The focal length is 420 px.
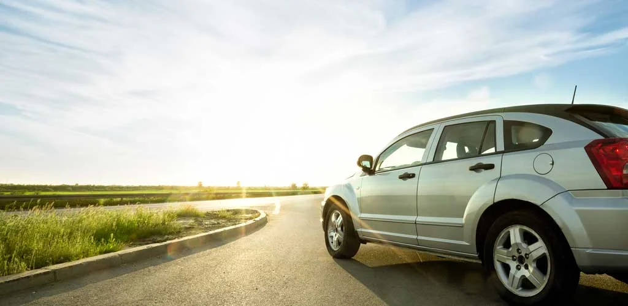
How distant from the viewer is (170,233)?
9414 mm

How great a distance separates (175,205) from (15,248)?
46.0 ft

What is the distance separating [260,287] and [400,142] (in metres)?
2.78

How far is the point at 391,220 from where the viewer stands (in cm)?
543

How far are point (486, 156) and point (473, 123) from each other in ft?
2.13

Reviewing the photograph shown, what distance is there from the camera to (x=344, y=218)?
21.7ft

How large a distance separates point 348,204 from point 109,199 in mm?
22912

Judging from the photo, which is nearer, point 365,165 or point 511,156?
point 511,156

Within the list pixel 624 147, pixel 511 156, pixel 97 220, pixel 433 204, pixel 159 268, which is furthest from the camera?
pixel 97 220

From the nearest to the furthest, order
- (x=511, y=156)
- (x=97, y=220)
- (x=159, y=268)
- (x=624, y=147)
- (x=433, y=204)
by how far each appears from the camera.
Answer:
(x=624, y=147) → (x=511, y=156) → (x=433, y=204) → (x=159, y=268) → (x=97, y=220)

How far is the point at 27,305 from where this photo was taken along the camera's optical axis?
4.31 m

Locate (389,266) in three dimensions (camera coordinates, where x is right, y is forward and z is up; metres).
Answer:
(1.07, 6.07, -1.62)

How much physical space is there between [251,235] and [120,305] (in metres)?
5.81

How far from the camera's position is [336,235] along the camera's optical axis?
6812mm

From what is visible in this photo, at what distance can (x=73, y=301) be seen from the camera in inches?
175

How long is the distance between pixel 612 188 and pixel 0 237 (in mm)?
7761

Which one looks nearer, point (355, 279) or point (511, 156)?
point (511, 156)

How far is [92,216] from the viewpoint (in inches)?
362

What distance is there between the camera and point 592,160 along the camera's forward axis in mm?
3379

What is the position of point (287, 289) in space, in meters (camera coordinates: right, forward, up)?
(-0.29, 4.71, -1.52)

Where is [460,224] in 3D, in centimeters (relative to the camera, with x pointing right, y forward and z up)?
(151, 438, -74)

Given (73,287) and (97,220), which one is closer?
(73,287)

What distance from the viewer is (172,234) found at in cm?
927
